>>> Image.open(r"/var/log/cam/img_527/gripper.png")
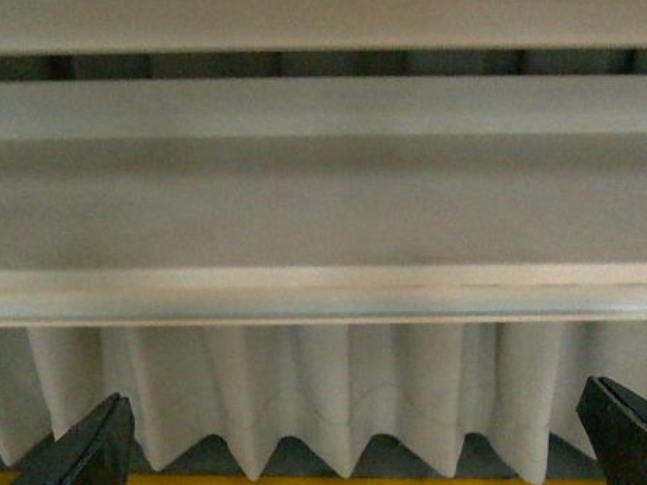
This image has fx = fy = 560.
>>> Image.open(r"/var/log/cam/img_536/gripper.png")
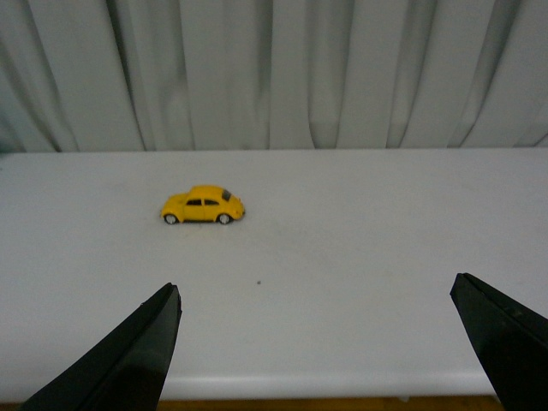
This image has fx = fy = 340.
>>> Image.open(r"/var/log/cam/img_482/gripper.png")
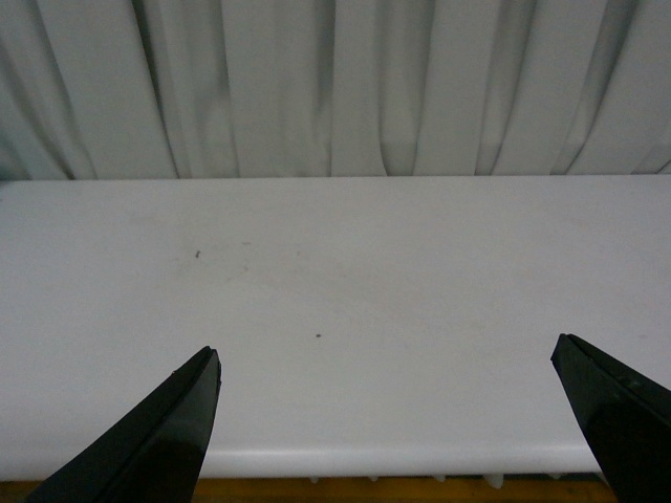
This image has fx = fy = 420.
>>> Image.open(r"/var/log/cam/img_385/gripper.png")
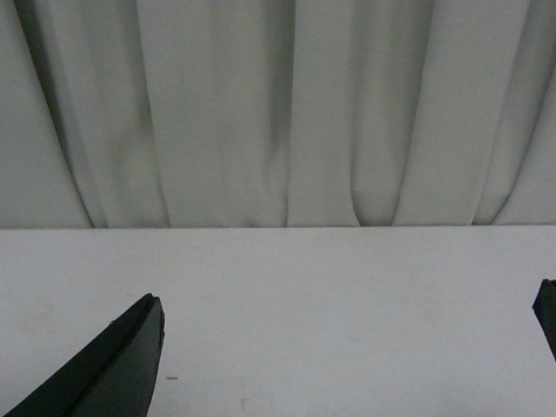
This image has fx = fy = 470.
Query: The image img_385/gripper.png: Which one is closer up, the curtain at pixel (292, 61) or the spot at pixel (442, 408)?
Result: The spot at pixel (442, 408)
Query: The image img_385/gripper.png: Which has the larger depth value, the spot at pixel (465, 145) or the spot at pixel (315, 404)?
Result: The spot at pixel (465, 145)
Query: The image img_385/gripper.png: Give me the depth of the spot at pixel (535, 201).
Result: ~52.4 cm
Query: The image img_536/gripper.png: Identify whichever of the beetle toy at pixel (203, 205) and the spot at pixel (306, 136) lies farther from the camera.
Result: The spot at pixel (306, 136)
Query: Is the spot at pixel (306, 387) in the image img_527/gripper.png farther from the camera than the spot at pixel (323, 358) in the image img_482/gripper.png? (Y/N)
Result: Y
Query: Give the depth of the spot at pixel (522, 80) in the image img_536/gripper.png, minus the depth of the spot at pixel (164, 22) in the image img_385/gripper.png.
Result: 19.9 cm
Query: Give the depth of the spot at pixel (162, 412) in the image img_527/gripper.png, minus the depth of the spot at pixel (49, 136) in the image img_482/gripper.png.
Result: 10.5 cm
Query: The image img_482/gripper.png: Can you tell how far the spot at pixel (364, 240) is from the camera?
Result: ~54.8 cm
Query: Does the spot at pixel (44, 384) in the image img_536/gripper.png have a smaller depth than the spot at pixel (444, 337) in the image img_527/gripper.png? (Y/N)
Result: Y
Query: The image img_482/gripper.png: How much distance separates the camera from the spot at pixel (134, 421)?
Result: ~7.2 cm
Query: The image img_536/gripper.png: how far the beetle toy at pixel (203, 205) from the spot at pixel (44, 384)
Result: ~26.5 cm
